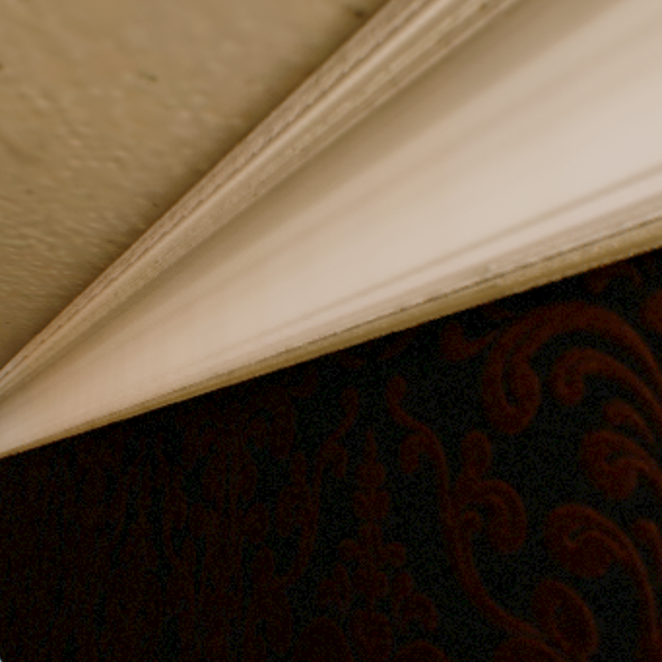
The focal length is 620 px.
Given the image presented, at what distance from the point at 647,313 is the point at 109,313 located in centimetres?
84

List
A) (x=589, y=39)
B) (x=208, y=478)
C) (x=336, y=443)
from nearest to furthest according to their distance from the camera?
1. (x=589, y=39)
2. (x=336, y=443)
3. (x=208, y=478)

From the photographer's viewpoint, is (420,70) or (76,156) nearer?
(420,70)

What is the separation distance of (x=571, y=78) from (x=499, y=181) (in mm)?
78

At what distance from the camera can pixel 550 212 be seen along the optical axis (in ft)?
1.43

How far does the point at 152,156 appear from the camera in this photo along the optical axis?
0.68m

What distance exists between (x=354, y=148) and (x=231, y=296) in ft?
0.89

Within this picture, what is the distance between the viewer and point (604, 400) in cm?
43

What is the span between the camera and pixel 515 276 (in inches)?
18.4

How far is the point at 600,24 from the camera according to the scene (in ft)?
1.33

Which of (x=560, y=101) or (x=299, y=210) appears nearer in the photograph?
(x=560, y=101)

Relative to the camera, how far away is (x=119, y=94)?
1.91 ft

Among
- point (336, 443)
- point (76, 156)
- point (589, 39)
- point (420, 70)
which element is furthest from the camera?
point (76, 156)

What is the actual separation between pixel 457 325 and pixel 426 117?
0.56 feet

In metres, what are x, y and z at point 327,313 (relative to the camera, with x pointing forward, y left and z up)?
(0.61, 0.01, 0.02)

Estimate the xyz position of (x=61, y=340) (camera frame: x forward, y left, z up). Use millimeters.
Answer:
(1230, 569, -20)

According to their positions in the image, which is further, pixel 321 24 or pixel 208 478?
pixel 208 478

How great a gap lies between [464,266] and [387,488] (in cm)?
21

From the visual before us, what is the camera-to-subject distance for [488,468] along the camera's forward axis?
48cm

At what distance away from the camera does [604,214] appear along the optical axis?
1.34 ft

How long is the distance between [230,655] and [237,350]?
341 millimetres

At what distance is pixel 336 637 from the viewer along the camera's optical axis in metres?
0.57

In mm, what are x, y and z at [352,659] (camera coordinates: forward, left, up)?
(550, -13, -280)
